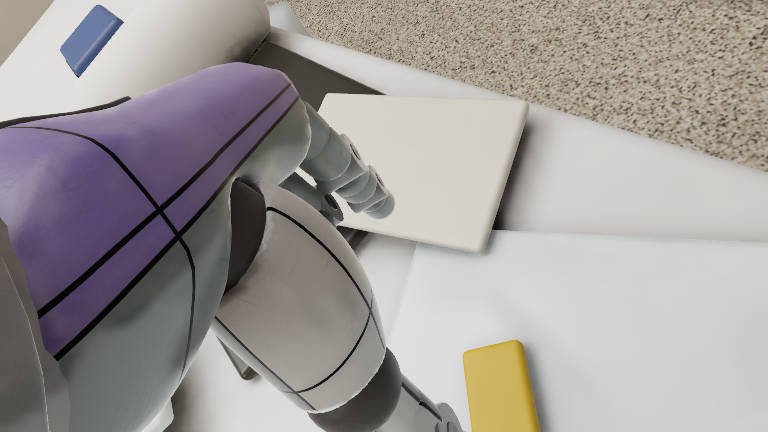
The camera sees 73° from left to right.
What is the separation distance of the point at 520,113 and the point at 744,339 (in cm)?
14.6

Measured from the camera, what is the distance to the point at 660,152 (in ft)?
0.802

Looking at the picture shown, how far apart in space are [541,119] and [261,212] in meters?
0.233

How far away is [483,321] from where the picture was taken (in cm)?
24.3

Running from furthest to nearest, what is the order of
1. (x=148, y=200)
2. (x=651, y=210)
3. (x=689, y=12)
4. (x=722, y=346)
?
(x=689, y=12)
(x=651, y=210)
(x=722, y=346)
(x=148, y=200)

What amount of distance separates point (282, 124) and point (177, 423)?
0.953ft

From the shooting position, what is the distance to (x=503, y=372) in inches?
8.63

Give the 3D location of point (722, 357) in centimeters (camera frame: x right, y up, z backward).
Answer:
(12.2, -5.1, -18.7)

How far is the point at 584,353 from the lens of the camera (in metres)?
0.213

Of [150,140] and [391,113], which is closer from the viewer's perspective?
[150,140]

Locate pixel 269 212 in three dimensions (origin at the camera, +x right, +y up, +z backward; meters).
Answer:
(-0.020, 0.001, -0.090)

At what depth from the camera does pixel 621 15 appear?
4.118 feet

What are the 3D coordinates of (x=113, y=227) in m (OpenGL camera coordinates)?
(-0.033, -0.001, -0.063)

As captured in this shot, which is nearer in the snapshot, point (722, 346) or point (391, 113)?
point (722, 346)

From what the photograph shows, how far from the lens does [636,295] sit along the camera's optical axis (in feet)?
0.697

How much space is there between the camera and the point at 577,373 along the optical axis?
21.1 cm

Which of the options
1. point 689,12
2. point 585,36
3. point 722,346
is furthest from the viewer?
point 585,36

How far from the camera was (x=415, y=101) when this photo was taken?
1.028 feet

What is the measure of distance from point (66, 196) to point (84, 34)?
772mm

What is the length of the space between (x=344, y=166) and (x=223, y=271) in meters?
0.095

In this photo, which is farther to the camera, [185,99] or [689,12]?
[689,12]

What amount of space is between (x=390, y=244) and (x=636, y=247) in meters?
0.135

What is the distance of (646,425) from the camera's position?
0.190 metres
